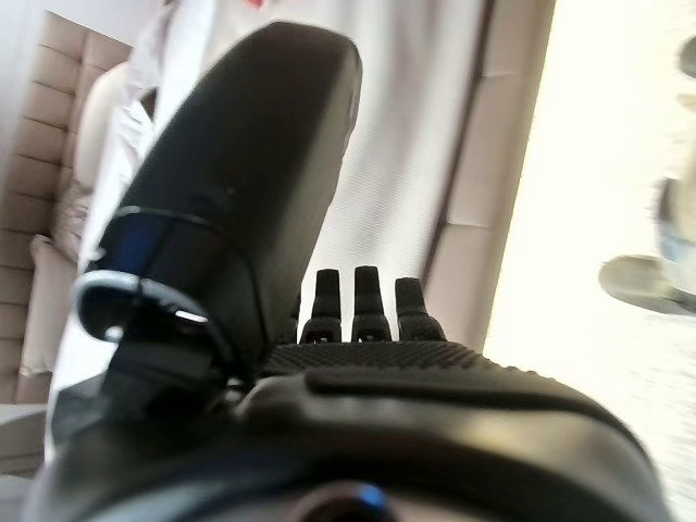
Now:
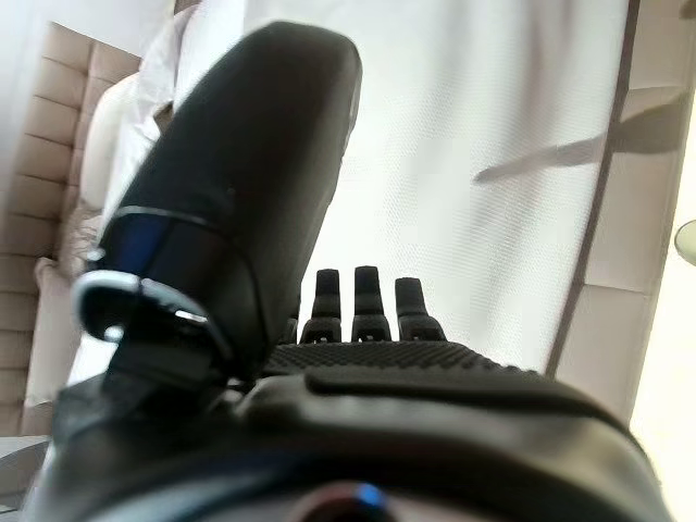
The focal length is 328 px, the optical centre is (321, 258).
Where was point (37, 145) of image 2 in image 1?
[34, 127]
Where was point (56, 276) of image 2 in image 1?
[50, 252]
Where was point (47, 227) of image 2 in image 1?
[42, 206]
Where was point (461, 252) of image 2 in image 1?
[344, 191]
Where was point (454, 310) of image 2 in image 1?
[338, 231]
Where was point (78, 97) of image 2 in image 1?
[73, 83]
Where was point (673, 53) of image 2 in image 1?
[515, 48]
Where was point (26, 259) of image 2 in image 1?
[22, 235]
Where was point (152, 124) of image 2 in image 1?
[139, 107]
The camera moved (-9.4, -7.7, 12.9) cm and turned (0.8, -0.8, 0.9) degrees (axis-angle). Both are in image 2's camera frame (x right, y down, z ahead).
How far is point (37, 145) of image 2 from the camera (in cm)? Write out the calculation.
Match in image 1: (34, 127)
Lens distortion: small
Corrected for the turn = (34, 127) rotated by (-0.8, 0.8, -0.9) degrees = (42, 138)
Parallax in y = 138 − 145 = -7 px, too small to triangulate
Depth by eye ≈ 166.6 cm
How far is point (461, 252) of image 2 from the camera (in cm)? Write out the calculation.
Match in image 1: (344, 191)
Lens distortion: small
Corrected for the turn = (344, 191) rotated by (-0.8, 0.8, -0.9) degrees = (348, 195)
Parallax in x = 348 − 461 = -113 px
Pixels from centre = 348 − 321 = 27 px
Depth = (focal length × move right − pixels from centre × move ahead) / parallax = (328 × (-9.4) − 27 × 12.9) / (-113) = (-3083.2 − 348.3) / (-113) = -3431.5 / (-113) = 30.4 cm
